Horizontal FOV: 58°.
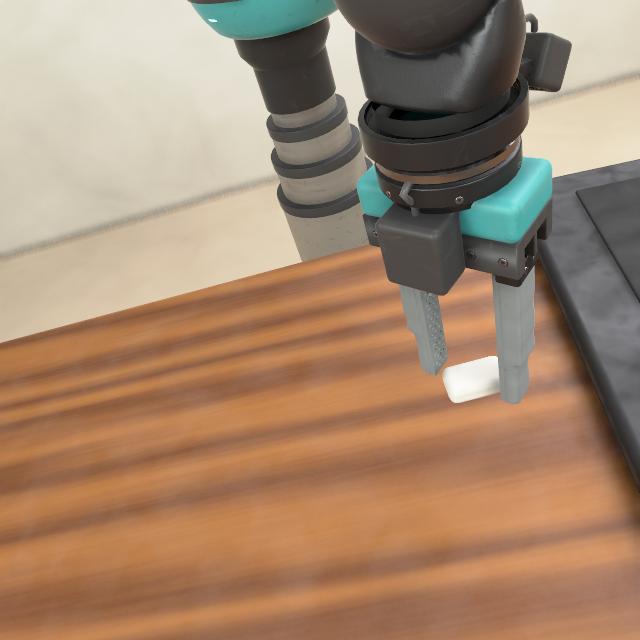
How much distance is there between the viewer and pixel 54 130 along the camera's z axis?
2.136m

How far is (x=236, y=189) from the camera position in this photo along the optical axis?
2362 mm

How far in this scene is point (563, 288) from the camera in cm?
46.6

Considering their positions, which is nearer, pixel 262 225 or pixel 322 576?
pixel 322 576

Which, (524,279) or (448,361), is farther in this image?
(448,361)

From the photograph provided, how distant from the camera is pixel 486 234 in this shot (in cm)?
24.5

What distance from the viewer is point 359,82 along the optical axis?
2.112 meters

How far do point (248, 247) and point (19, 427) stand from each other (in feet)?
5.004

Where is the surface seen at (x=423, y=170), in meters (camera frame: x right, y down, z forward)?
(0.041, -0.059, 0.224)

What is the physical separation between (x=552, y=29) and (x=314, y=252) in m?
1.683

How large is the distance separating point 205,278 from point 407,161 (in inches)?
70.61

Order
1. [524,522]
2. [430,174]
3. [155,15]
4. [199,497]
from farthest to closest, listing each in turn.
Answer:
[155,15] → [199,497] → [524,522] → [430,174]

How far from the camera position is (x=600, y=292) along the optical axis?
45.2 cm

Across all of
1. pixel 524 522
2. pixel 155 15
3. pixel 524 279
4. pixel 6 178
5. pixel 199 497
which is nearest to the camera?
pixel 524 279

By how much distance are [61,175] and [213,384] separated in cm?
206.2

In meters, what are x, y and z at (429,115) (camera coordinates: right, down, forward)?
(0.052, -0.097, 0.273)

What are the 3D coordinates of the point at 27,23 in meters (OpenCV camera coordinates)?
(-0.966, -0.980, 1.892)

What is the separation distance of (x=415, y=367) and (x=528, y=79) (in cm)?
25.4

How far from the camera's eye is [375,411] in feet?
1.490

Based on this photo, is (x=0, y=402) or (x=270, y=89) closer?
(x=0, y=402)

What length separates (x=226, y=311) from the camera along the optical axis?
0.595m

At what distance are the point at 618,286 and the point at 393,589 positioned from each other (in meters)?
0.288

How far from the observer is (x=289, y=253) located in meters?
1.940
